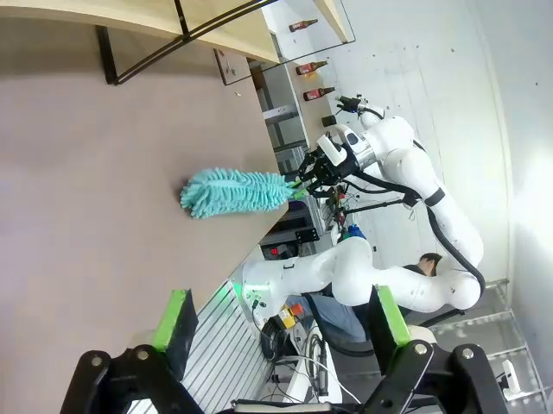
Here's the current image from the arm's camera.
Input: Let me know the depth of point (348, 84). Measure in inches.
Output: Approximately 115.5 inches.
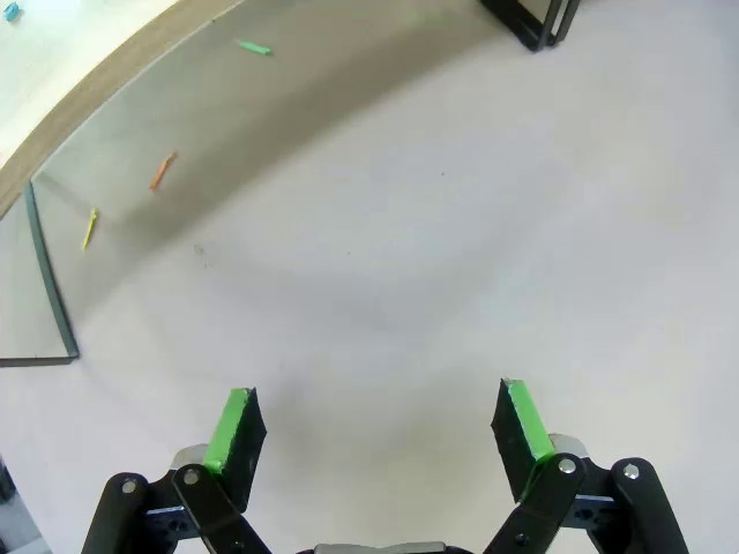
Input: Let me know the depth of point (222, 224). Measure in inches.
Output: Approximately 9.8 inches.
